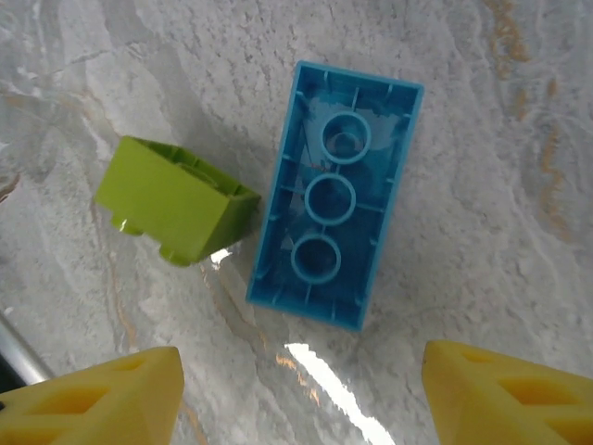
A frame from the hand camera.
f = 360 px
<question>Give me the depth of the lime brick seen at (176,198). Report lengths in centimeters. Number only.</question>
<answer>8.8</answer>
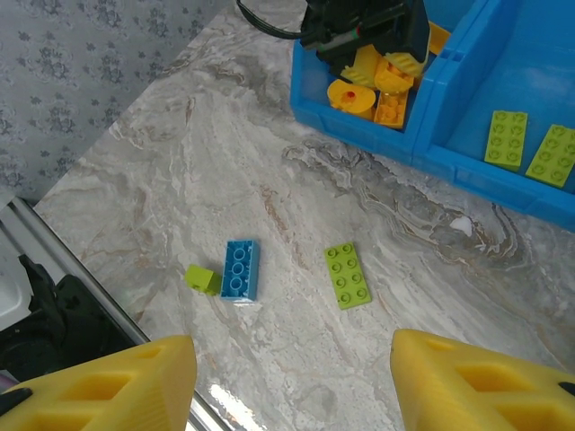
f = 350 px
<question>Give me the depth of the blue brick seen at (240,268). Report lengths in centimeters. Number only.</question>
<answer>38.1</answer>
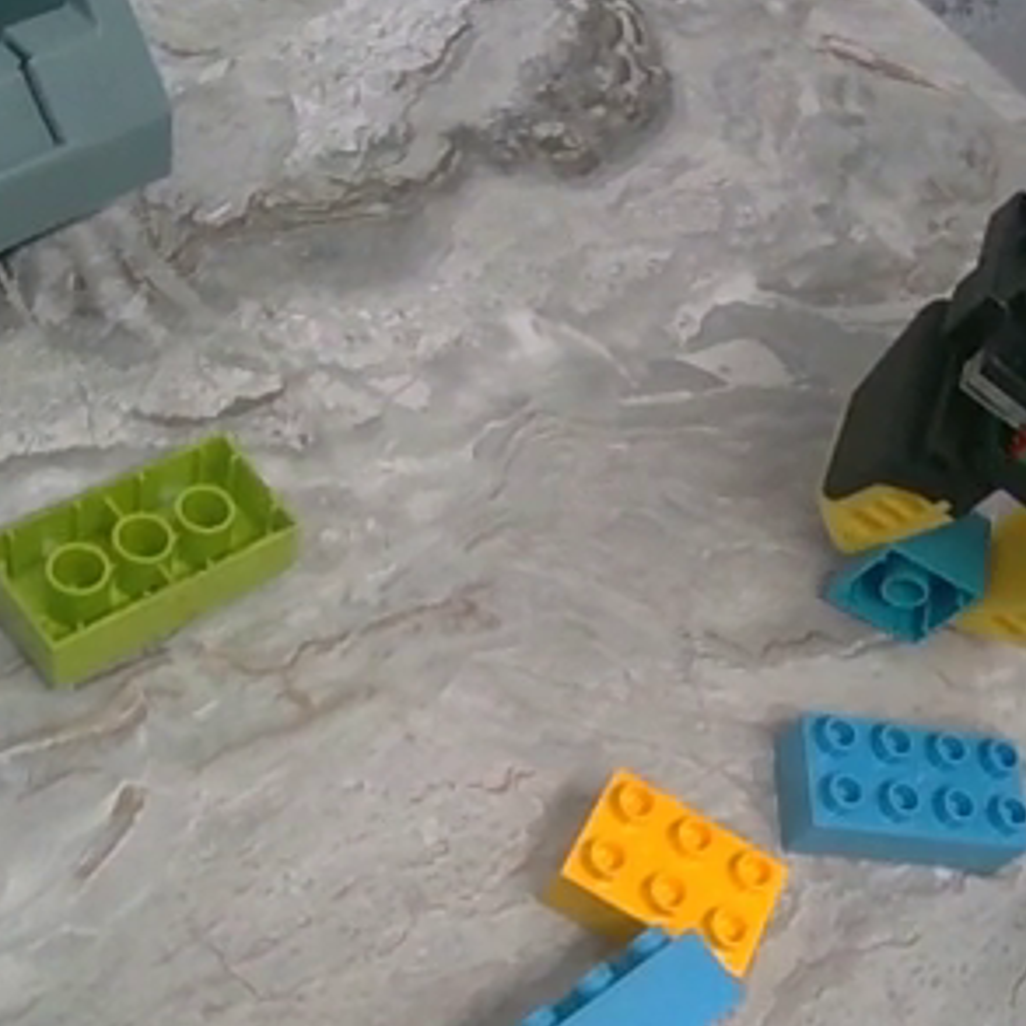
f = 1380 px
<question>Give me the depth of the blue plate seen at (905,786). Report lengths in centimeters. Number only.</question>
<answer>35.1</answer>
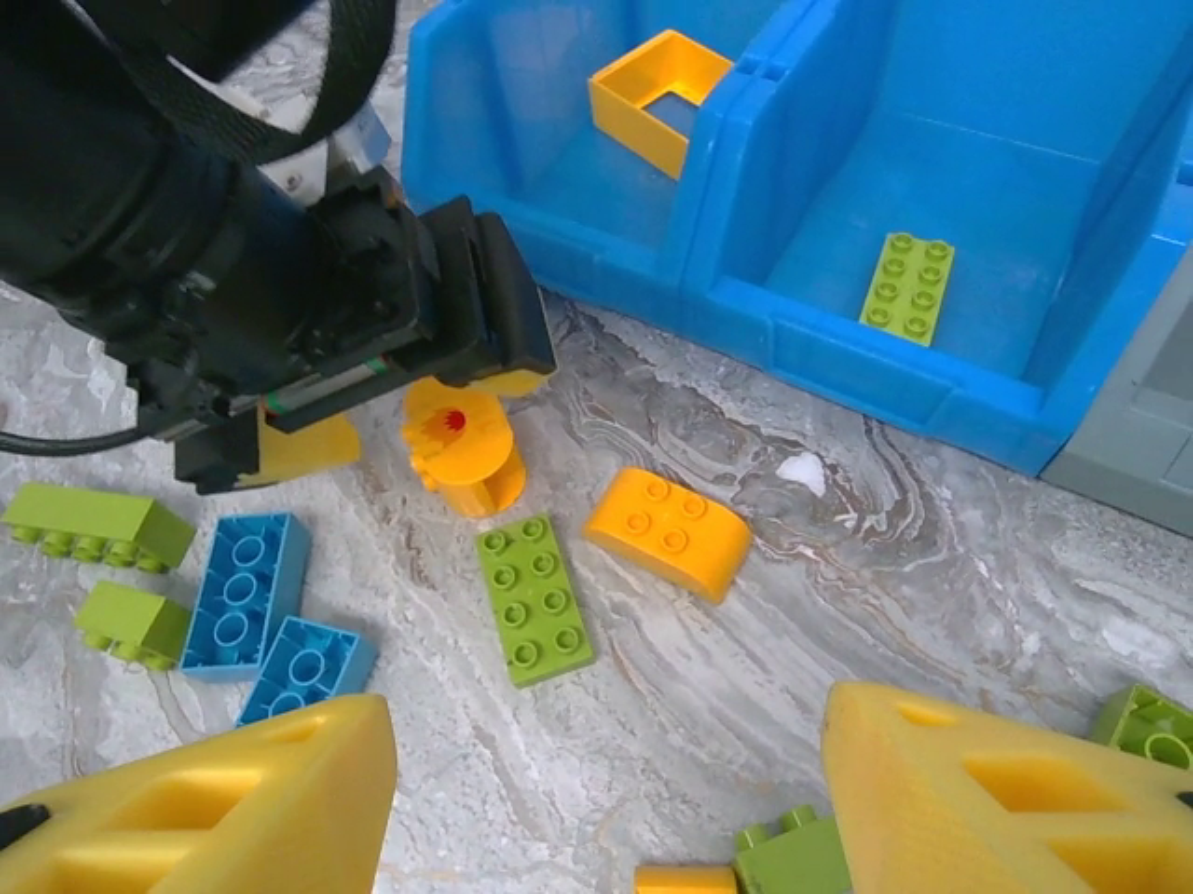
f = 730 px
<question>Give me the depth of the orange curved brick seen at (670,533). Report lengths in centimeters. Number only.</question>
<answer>27.8</answer>
